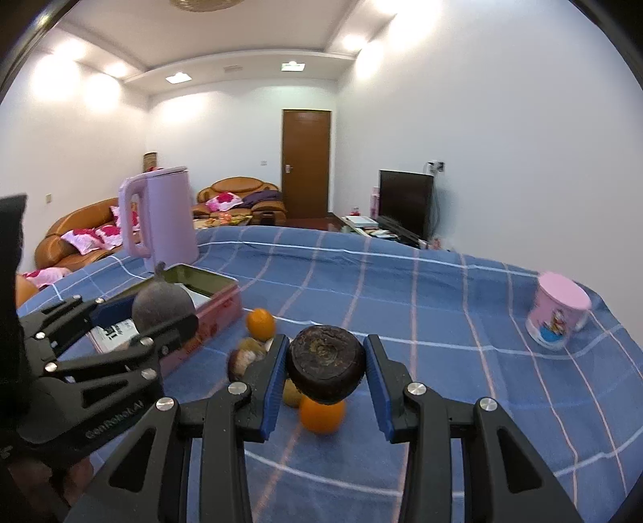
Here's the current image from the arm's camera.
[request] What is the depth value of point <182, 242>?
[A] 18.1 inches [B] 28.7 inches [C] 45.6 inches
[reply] A
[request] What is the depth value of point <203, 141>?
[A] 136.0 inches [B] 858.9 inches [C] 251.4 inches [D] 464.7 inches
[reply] A
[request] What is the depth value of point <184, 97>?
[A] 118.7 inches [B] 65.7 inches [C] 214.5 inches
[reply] A
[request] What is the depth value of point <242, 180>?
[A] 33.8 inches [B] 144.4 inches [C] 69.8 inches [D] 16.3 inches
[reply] B
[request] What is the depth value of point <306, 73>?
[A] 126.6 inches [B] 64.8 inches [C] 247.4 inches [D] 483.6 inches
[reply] A
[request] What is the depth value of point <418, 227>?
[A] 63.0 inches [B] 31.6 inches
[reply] A
